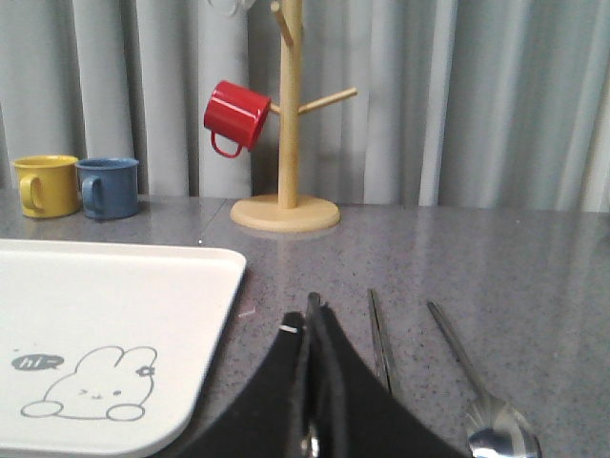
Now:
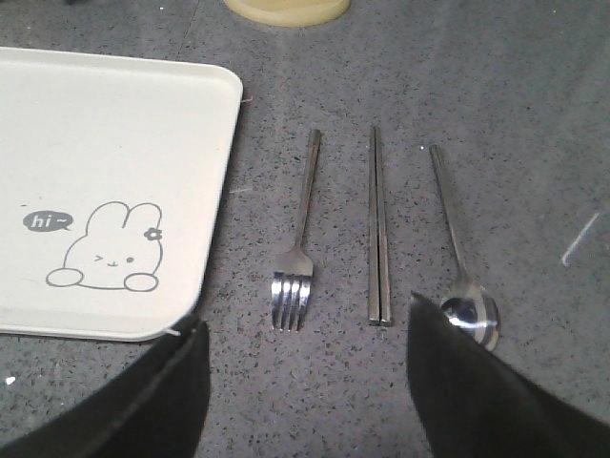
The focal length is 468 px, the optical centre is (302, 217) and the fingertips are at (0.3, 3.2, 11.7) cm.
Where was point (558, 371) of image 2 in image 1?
out of view
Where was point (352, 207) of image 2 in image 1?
[355, 348]
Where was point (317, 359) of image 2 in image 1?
out of view
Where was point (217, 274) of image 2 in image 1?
[211, 406]
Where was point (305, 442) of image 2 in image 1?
out of view
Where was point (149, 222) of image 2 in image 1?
[143, 362]
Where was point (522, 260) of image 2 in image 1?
[547, 391]
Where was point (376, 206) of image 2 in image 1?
[380, 345]
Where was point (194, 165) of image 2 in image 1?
[195, 318]
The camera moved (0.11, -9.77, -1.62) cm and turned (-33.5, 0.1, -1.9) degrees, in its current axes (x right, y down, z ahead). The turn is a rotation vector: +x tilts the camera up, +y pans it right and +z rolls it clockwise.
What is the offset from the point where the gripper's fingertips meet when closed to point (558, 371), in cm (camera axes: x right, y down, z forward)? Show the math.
In image 1: out of view, so can't triangulate
Depth ~ 27.5 cm
Right of the camera ~ 14.9 cm
Down from the camera ~ 8.9 cm
From the fingertips = (right, down, depth) - fingertips = (14.9, 8.9, 27.5) - (0.3, 3.2, 11.7) = (14.6, 5.7, 15.8) cm
Between the fingers? no
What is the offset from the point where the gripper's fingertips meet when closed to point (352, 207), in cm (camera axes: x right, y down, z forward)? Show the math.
In image 1: (355, 348)
Lens distortion: small
With the camera's turn undone = (355, 348) rotated by (33.5, -0.1, 1.9) degrees = (355, 68)
Parallax in y = 68 - 207 = -139 px
Pixels from centre = 68 - 217 = -149 px
Depth = (focal length * move down - pixels from centre * move ahead) / parallax = (468 * (-9.77) - (-149) * (-1.62)) / (-139) = (-4572.36 - 241.38) / (-139) = -4813.74 / (-139) = 34.6 cm
Right of the camera = (x - centre x) * depth / focal length = (352 - 302) * 34.6 / 468 = 3.7 cm
Down from the camera = (y - centre y) * depth / focal length = (207 - 217) * 34.6 / 468 = -0.7 cm
From the fingertips = (right, down, depth) - fingertips = (3.7, -0.7, 34.6) - (0.3, 3.2, 11.7) = (3.4, -3.9, 22.9) cm
Between the fingers? no
